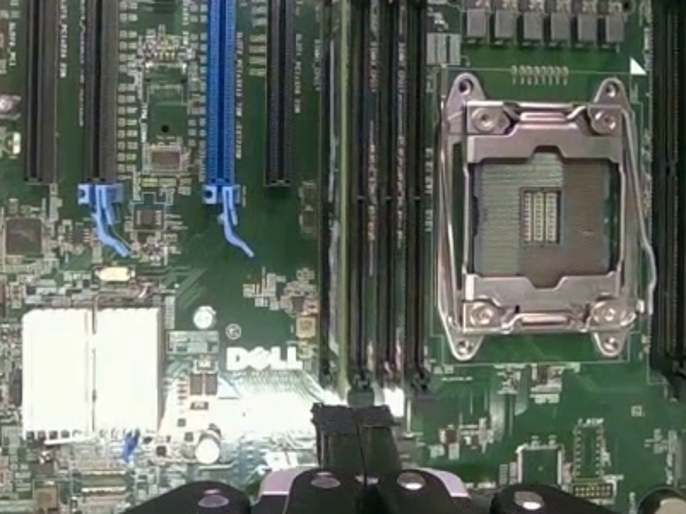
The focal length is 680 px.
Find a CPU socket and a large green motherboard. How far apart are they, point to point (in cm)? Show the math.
CPU socket: at (541, 237), depth ≈ 24.6 cm
Large green motherboard: at (218, 340), depth ≈ 23.7 cm
Offset across the image ≈ 12.2 cm
Depth offset = 24.6 - 23.7 = 0.9 cm
Straight-line distance = √(offset across the image² + depth offset²) = √(12.2² + 0.9²) = 12.2 cm
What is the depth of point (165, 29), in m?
0.237
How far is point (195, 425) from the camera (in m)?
0.236
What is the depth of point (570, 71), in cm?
25.0
